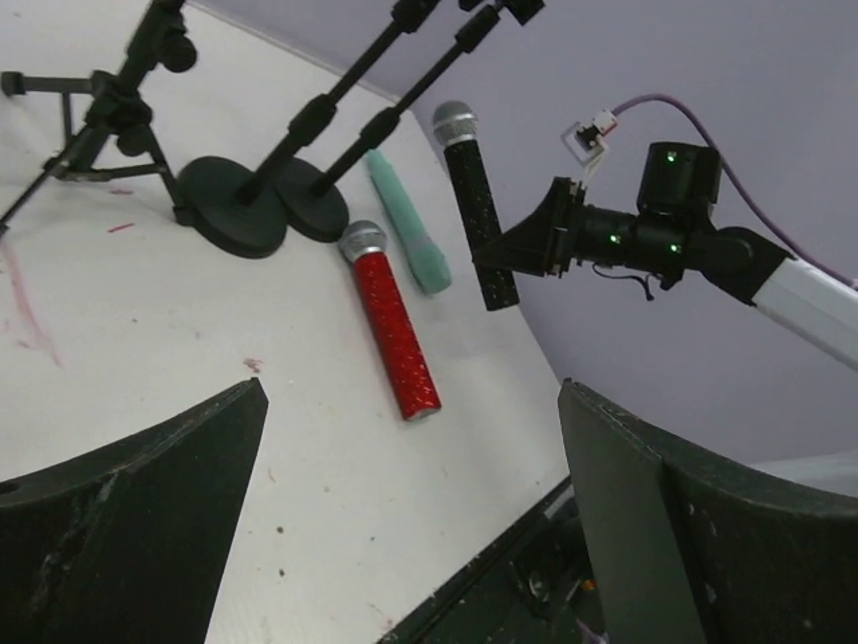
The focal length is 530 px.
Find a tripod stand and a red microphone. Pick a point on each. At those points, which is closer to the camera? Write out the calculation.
Tripod stand: at (121, 114), depth ≈ 33.2 cm
Red microphone: at (362, 244), depth ≈ 57.5 cm
Compare the depths: 33.2 < 57.5
Answer: tripod stand
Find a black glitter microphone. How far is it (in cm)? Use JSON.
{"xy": [453, 121], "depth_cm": 55.6}
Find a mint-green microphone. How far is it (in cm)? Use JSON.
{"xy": [426, 262], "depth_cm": 67.5}
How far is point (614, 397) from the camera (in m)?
0.87
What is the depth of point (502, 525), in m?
0.57
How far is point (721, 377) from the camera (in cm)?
78.3
